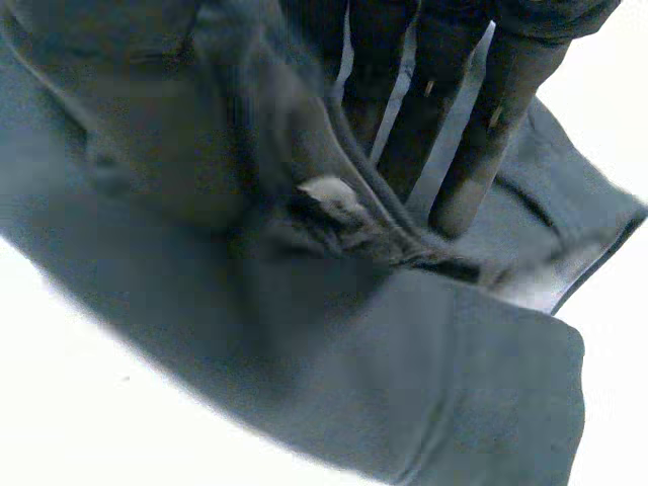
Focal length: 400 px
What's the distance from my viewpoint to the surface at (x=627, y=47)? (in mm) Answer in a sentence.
I'd estimate 504 mm.
